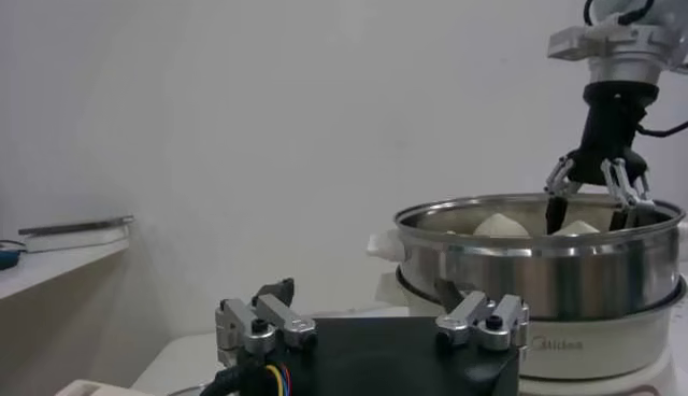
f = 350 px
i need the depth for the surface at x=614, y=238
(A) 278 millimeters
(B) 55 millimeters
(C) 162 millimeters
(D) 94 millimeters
A
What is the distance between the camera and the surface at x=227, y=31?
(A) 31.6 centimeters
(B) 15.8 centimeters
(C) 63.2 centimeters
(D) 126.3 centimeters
C
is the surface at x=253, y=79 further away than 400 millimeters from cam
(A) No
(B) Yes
B
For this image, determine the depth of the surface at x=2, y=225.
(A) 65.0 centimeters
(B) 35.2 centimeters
A
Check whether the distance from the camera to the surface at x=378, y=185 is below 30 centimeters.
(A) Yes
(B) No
B
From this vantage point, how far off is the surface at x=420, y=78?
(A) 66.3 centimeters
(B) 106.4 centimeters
A
